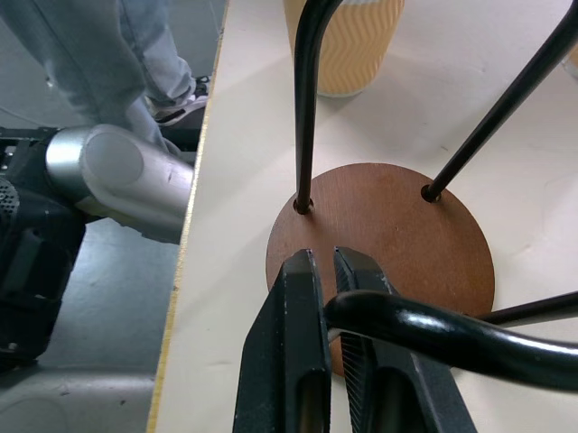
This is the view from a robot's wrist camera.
Q: Point to a brown disc, then give the depth in cm. Write "unknown" for anything that's not in the picture.
A: (388, 229), 17 cm
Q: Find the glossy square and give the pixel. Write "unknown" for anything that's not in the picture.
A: unknown
